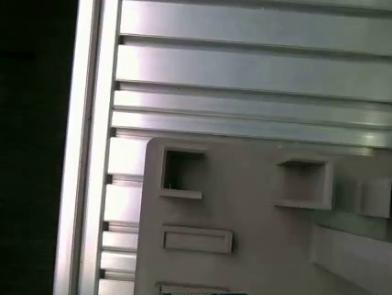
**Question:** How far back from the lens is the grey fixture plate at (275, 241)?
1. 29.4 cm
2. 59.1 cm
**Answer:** 1.

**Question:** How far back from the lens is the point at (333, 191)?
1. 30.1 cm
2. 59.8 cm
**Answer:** 1.

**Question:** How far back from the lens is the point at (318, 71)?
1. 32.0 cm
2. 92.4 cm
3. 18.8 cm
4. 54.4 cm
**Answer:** 1.

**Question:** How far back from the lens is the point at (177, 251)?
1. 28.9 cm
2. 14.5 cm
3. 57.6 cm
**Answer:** 1.

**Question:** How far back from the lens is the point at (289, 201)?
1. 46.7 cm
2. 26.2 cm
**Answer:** 2.

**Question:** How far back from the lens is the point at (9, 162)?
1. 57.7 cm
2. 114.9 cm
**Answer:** 2.

